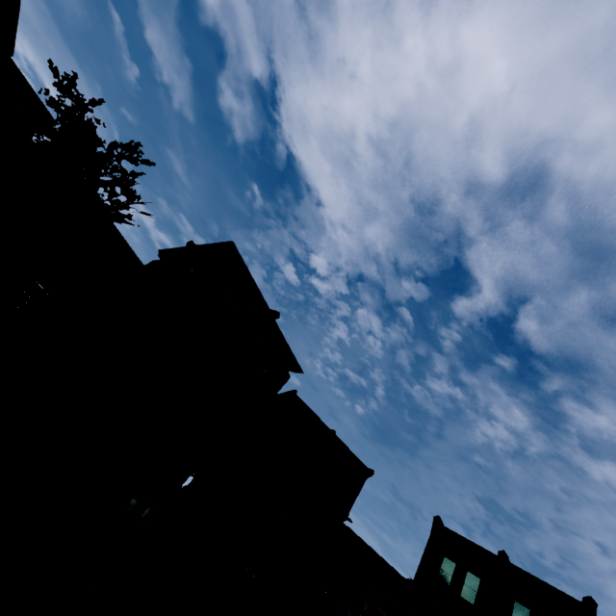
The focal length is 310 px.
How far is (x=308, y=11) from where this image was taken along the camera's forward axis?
77.4m

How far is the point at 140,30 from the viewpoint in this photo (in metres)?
67.6

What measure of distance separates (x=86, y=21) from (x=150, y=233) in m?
42.8

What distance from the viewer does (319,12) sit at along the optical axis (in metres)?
78.1

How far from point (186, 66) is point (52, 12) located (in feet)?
81.2

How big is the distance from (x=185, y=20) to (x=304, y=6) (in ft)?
96.9

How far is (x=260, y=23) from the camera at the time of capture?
249ft

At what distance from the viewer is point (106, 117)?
69.5 m

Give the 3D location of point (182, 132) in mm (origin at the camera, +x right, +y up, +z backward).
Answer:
(-31809, 44484, -78000)

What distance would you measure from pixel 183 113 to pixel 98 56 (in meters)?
18.3

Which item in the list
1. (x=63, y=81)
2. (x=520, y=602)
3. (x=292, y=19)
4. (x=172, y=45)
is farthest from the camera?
(x=292, y=19)

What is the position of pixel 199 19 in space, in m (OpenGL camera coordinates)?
(-25.09, 66.80, -71.38)

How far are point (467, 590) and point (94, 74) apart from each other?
102m

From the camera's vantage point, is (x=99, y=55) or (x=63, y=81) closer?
(x=63, y=81)

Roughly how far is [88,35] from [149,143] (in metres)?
21.2

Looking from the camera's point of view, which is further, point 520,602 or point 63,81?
point 520,602

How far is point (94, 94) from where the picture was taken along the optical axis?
67.2 m

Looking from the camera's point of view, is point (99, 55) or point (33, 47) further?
point (99, 55)

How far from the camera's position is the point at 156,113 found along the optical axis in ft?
243

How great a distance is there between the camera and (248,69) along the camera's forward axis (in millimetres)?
78938

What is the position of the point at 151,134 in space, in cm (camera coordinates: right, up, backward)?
(-3812, 4234, -7506)

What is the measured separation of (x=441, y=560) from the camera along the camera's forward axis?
25578 mm

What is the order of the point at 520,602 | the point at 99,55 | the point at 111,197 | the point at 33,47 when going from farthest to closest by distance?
1. the point at 99,55
2. the point at 33,47
3. the point at 520,602
4. the point at 111,197
